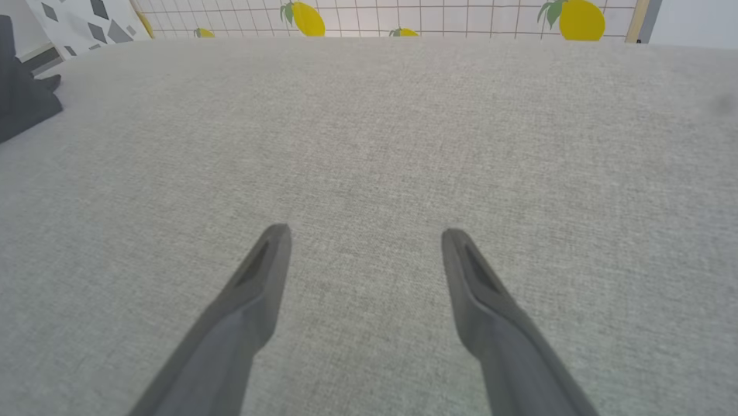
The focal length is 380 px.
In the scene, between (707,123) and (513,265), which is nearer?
(513,265)

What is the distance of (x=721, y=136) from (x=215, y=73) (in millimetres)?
342

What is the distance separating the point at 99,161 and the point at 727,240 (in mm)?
332

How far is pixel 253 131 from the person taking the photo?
24.3 centimetres

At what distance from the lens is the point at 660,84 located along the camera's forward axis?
0.772 ft

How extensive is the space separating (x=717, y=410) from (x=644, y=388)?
1.9cm

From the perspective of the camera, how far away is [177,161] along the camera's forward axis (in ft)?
0.756

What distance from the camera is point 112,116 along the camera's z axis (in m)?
0.289

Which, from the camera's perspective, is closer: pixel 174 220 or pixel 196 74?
pixel 174 220

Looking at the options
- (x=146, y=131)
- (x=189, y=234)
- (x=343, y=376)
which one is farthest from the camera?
(x=146, y=131)

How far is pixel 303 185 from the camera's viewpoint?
0.654ft

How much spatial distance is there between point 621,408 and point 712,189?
4.44 inches

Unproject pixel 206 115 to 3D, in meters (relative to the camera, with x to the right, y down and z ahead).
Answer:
(-0.115, -0.066, 0.267)

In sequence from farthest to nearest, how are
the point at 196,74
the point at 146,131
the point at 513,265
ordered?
the point at 196,74 > the point at 146,131 > the point at 513,265

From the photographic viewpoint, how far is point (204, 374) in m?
0.065

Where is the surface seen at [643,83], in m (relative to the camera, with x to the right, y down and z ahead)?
(0.168, -0.076, 0.237)

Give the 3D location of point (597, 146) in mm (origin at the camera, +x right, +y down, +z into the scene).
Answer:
(114, -31, 196)

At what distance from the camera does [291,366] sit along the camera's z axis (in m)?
0.136

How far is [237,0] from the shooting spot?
36.59 inches

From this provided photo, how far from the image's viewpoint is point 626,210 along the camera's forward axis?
0.165 meters

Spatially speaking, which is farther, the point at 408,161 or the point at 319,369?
the point at 408,161

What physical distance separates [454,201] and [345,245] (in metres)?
0.054
